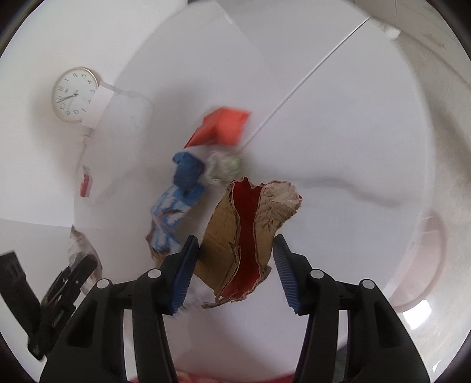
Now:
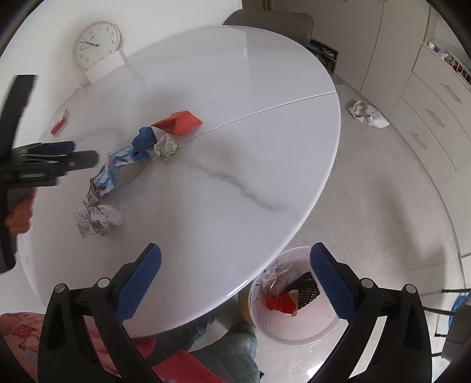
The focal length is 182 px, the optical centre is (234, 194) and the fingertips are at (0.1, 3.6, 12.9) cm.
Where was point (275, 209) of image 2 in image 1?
[396, 203]
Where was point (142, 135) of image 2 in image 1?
[183, 168]
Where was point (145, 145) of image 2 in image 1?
[193, 178]
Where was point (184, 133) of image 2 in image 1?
[236, 139]
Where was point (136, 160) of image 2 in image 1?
[192, 203]
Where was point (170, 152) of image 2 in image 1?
[231, 173]
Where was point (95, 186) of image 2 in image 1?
[156, 251]
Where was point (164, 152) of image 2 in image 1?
[224, 177]
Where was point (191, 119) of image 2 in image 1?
[235, 116]
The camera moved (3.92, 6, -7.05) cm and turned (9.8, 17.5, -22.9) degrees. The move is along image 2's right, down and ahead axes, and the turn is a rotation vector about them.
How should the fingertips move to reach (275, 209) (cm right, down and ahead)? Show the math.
Match in image 1: (396, 203)
Lens distortion: too large to triangulate
Estimated depth ≈ 21.0 cm
Right of the camera = (x − centre x) × depth / focal length = (275 − 234) × 21.0 / 182 = 4.7 cm
Down from the camera = (y − centre y) × depth / focal length = (209 − 194) × 21.0 / 182 = 1.7 cm
From the fingertips = (right, down, depth) − fingertips = (4.7, 1.7, 21.0) − (0.1, 3.6, 12.9) = (4.6, -1.9, 8.1) cm
Would the fingertips close on that exact spot? no
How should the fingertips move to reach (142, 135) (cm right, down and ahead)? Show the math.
Match in image 1: (183, 168)
Lens distortion: too large to triangulate
Estimated depth ≈ 24.8 cm
Right of the camera ≈ -14.4 cm
Down from the camera ≈ -9.1 cm
From the fingertips = (right, down, depth) − fingertips = (-14.4, -9.1, 24.8) − (0.1, 3.6, 12.9) = (-14.5, -12.7, 11.9) cm
Would the fingertips close on that exact spot? no
